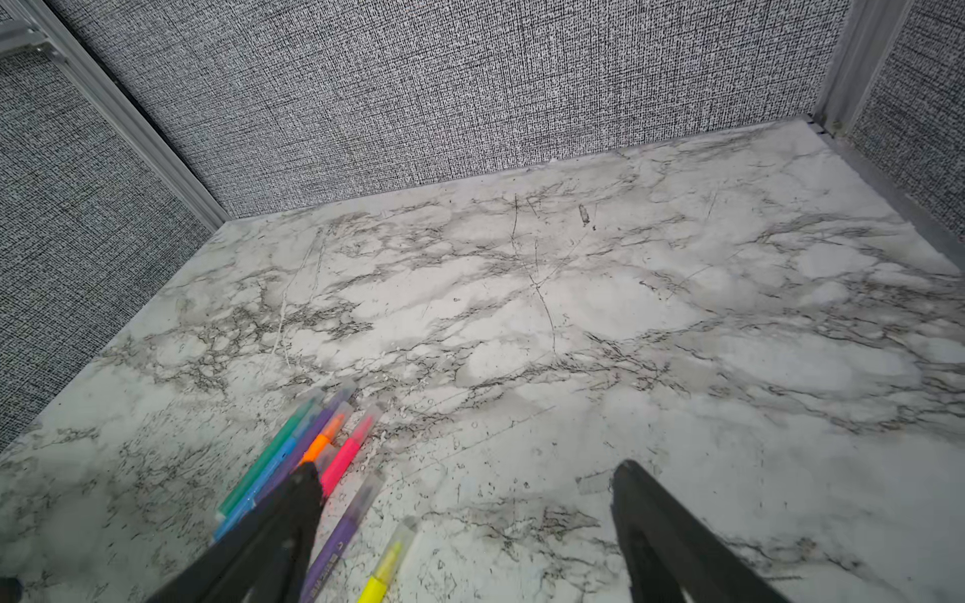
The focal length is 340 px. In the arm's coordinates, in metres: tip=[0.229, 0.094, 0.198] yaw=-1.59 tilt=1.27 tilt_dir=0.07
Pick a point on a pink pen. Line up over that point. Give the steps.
Pink pen: pixel (333, 474)
Spot straight below the gripper: (549, 588)
Gap right in the image ≈ -0.182 m
Gap up in the image ≈ 0.079 m
Image right, in the arm's axes = (cos(yaw), sin(yaw)) = (cos(-1.59), sin(-1.59)) = (-0.019, -1.000)
Image up, in the arm's axes = (-sin(yaw), cos(yaw)) = (1.000, -0.019)
Move = gap right · image right + gap up · image up = -0.182 · (-0.019, -1.000) + 0.079 · (1.000, -0.019) = (0.082, 0.180) m
New position = tip + move = (0.229, 0.094) + (0.082, 0.180) = (0.311, 0.274) m
Distance to move = √(0.082² + 0.180²) = 0.198 m
Lined up before moving (within 0.02 m)? 0.198 ≥ 0.02, so no
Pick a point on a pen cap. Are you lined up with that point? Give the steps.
Pen cap: pixel (373, 482)
Spot straight below the gripper: (549, 588)
Gap right in the image ≈ -0.139 m
Gap up in the image ≈ 0.069 m
Image right, in the arm's axes = (cos(yaw), sin(yaw)) = (cos(-1.59), sin(-1.59)) = (-0.019, -1.000)
Image up, in the arm's axes = (-sin(yaw), cos(yaw)) = (1.000, -0.019)
Move = gap right · image right + gap up · image up = -0.139 · (-0.019, -1.000) + 0.069 · (1.000, -0.019) = (0.072, 0.138) m
New position = tip + move = (0.229, 0.094) + (0.072, 0.138) = (0.301, 0.232) m
Distance to move = √(0.072² + 0.138²) = 0.156 m
Lined up (within 0.02 m)? 0.156 ≥ 0.02, so no
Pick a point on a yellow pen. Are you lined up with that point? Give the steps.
Yellow pen: pixel (403, 534)
Spot straight below the gripper: (549, 588)
Gap right in the image ≈ -0.109 m
Gap up in the image ≈ 0.034 m
Image right, in the arm's axes = (cos(yaw), sin(yaw)) = (cos(-1.59), sin(-1.59)) = (-0.019, -1.000)
Image up, in the arm's axes = (-sin(yaw), cos(yaw)) = (1.000, -0.019)
Move = gap right · image right + gap up · image up = -0.109 · (-0.019, -1.000) + 0.034 · (1.000, -0.019) = (0.036, 0.108) m
New position = tip + move = (0.229, 0.094) + (0.036, 0.108) = (0.265, 0.202) m
Distance to move = √(0.036² + 0.108²) = 0.114 m
Lined up (within 0.02 m)? 0.114 ≥ 0.02, so no
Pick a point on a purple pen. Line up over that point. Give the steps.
Purple pen: pixel (316, 576)
Spot straight below the gripper: (549, 588)
Gap right in the image ≈ -0.172 m
Gap up in the image ≈ 0.009 m
Image right, in the arm's axes = (cos(yaw), sin(yaw)) = (cos(-1.59), sin(-1.59)) = (-0.019, -1.000)
Image up, in the arm's axes = (-sin(yaw), cos(yaw)) = (1.000, -0.019)
Move = gap right · image right + gap up · image up = -0.172 · (-0.019, -1.000) + 0.009 · (1.000, -0.019) = (0.012, 0.172) m
New position = tip + move = (0.229, 0.094) + (0.012, 0.172) = (0.241, 0.266) m
Distance to move = √(0.012² + 0.172²) = 0.172 m
Lined up before moving (within 0.02 m)? 0.172 ≥ 0.02, so no
